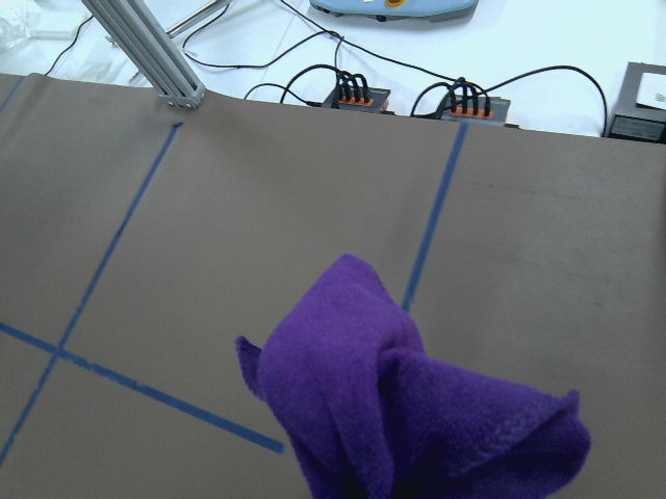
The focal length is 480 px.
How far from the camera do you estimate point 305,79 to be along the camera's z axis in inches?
31.90

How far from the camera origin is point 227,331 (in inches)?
21.09

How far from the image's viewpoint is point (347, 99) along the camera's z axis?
713mm

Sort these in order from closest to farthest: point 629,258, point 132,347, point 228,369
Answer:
point 629,258
point 228,369
point 132,347

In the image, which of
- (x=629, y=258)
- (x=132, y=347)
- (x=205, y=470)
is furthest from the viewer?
(x=132, y=347)

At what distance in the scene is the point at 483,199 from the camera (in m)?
0.51

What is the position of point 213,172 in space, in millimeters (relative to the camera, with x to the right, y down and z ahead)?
(-160, -101, 640)

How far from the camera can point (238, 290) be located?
1.815ft

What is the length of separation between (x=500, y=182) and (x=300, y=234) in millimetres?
229

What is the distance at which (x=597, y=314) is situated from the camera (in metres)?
0.44

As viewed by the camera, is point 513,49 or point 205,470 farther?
point 513,49

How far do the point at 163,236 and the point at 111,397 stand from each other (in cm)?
20.2

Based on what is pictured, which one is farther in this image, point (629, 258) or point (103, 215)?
point (103, 215)

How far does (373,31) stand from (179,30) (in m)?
0.40

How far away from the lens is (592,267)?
45.4cm

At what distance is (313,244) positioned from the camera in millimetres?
550

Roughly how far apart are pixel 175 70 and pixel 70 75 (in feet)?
1.71

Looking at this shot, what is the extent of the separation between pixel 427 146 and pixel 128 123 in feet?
1.51

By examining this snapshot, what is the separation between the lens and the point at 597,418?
402 mm

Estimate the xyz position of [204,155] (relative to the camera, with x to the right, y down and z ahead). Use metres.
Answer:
(-0.177, -0.127, 0.657)

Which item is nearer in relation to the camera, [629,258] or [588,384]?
[588,384]

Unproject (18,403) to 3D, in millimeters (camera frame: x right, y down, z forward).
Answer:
(-378, 187, 573)

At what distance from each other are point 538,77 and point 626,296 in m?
0.37
